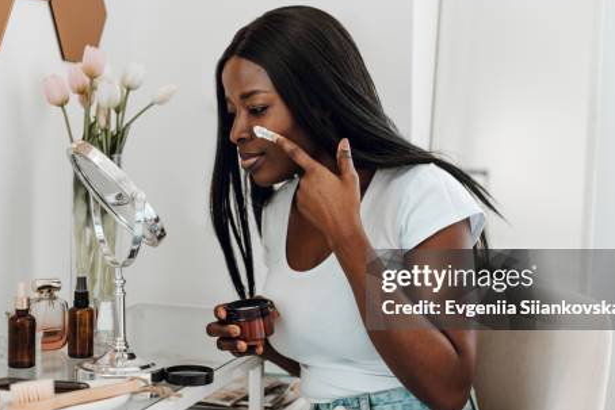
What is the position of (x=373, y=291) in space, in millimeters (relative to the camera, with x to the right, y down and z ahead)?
(91, 120, 1220)

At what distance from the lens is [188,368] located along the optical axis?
1324mm

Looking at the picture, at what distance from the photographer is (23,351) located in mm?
1316

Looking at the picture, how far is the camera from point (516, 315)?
1394 millimetres

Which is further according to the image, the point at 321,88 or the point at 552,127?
the point at 552,127

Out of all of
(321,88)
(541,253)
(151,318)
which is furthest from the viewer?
(541,253)

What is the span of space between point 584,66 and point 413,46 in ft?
1.50

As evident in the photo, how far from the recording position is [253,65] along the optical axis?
1398mm

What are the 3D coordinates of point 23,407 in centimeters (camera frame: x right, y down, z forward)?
(-33, 24, 102)

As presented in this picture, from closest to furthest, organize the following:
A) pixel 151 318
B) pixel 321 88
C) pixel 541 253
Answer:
pixel 321 88 < pixel 151 318 < pixel 541 253

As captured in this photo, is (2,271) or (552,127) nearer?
(2,271)

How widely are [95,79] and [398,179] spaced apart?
60 cm

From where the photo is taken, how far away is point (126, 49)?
1.96 meters

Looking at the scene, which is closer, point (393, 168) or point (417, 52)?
point (393, 168)

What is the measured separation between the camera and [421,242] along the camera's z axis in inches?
50.2

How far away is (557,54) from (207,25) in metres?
0.80

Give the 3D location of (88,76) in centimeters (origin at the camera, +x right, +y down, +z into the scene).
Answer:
(-39, -23, 158)

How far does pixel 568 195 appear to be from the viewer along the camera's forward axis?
6.71 ft

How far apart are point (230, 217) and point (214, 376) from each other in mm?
375

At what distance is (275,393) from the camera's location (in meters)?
1.73

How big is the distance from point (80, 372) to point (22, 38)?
0.65 metres

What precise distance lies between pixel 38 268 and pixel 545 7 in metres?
1.26

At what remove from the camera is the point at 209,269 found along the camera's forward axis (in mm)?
1992
